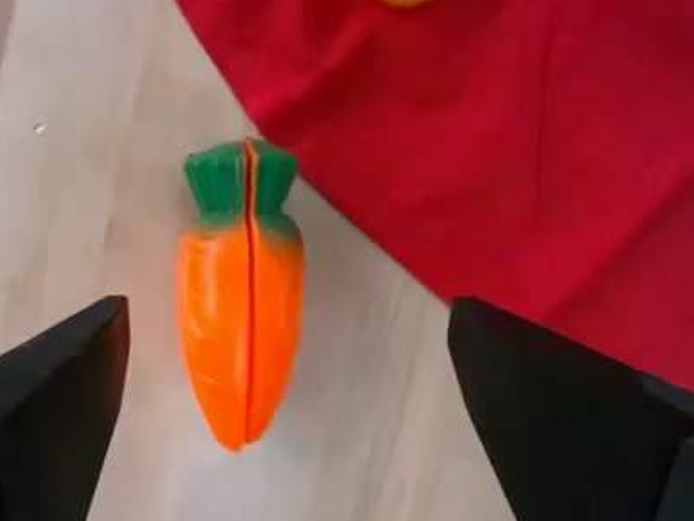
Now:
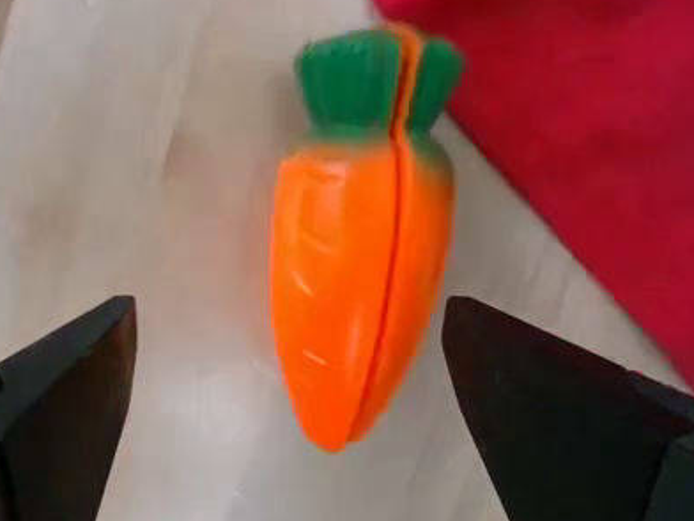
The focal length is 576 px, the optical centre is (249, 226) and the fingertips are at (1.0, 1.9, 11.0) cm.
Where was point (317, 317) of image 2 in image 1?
[207, 350]
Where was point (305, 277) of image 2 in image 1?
[197, 322]
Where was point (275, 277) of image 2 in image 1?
[181, 322]
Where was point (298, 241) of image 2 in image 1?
[190, 297]
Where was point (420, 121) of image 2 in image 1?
[266, 207]
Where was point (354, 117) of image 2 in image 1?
[220, 208]
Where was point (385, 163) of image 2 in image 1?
[241, 240]
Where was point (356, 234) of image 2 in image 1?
[226, 291]
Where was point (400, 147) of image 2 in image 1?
[252, 228]
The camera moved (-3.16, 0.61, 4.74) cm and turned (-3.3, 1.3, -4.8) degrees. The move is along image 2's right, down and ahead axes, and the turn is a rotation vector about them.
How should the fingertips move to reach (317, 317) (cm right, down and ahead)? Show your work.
Match in image 1: (207, 350)
Lens distortion: small
With the camera's turn undone = (207, 350) rotated by (3.3, -1.3, 4.8) degrees = (186, 311)
Shift in x = 186 - 317 = -131 px
Pixels from centre = 186 - 249 = -63 px
Depth = (focal length * move right - pixels from centre * move ahead) / shift = (576 * (-3.16) - (-63) * 4.74) / (-131) = (-1820.16 - (-298.62)) / (-131) = -1521.54 / (-131) = 11.6 cm
Right of the camera = (x - centre x) * depth / focal length = (317 - 249) * 11.6 / 576 = 1.4 cm
Down from the camera = (y - centre y) * depth / focal length = (317 - 226) * 11.6 / 576 = 1.8 cm
Offset = (right, down, depth) - fingertips = (1.4, 1.8, 11.6) - (1.0, 1.9, 11.0) = (0.4, -0.1, 0.6) cm
Is that point where the fingertips would close? maybe
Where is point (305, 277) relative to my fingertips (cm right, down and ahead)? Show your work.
Match in image 1: (197, 322)
Lens distortion: small
With the camera's turn undone = (197, 322) rotated by (3.3, -1.3, 4.8) degrees = (178, 283)
Shift in x = 178 - 305 = -127 px
Pixels from centre = 178 - 249 = -71 px
Depth = (focal length * move right - pixels from centre * move ahead) / shift = (576 * (-3.16) - (-71) * 4.74) / (-127) = (-1820.16 - (-336.54)) / (-127) = -1483.62 / (-127) = 11.7 cm
Right of the camera = (x - centre x) * depth / focal length = (305 - 249) * 11.7 / 576 = 1.1 cm
Down from the camera = (y - centre y) * depth / focal length = (277 - 226) * 11.7 / 576 = 1.0 cm
Offset = (right, down, depth) - fingertips = (1.1, 1.0, 11.7) - (1.0, 1.9, 11.0) = (0.1, -0.9, 0.7) cm
Is that point where the fingertips would close? maybe
